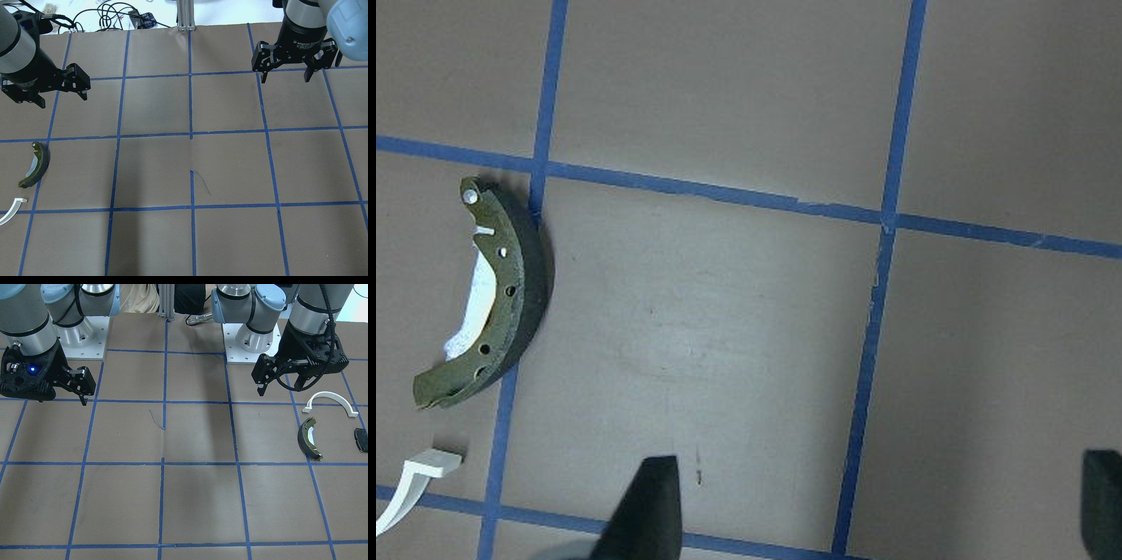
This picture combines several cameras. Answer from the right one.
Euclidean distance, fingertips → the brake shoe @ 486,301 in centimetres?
36.6 centimetres
